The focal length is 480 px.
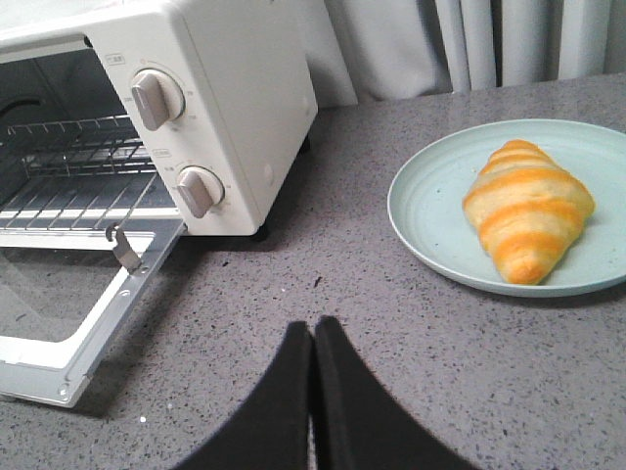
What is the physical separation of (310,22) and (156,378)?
414 mm

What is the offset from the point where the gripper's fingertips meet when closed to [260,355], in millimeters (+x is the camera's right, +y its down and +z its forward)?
(-39, 58, 213)

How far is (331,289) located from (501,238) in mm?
126

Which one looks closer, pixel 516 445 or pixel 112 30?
pixel 516 445

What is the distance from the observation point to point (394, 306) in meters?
0.334

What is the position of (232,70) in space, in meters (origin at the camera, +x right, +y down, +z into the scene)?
(-0.061, -0.112, 0.348)

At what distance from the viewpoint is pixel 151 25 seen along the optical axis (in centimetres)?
29.3

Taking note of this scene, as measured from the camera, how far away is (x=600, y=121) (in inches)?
17.50

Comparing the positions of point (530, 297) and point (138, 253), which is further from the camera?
point (138, 253)

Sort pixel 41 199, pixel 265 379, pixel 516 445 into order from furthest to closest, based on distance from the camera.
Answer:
pixel 41 199
pixel 516 445
pixel 265 379

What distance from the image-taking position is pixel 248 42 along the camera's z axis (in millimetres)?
372

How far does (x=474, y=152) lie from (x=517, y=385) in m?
0.227

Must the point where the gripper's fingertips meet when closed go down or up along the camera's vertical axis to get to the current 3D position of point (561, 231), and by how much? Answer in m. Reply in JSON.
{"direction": "up", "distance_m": 0.028}

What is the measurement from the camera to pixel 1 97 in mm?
534

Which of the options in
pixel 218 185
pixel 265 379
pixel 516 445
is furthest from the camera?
pixel 218 185

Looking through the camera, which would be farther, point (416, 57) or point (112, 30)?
point (416, 57)

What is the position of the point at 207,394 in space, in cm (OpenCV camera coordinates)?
(-7.1, 11.1, 31.6)

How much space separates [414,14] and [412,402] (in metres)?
0.423

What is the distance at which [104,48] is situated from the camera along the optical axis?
309 millimetres

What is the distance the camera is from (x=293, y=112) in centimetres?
45.7

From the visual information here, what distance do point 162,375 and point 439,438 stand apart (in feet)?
0.622

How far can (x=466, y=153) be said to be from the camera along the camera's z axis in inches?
17.12

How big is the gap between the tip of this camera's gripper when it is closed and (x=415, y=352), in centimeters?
20.2

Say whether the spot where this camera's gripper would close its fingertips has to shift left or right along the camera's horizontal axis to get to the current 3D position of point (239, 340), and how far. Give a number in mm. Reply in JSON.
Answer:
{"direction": "left", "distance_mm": 57}

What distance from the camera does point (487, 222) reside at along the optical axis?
0.331 metres

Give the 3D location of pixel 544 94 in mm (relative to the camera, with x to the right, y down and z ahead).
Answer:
(239, -137, 507)

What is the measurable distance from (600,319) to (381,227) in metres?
0.170
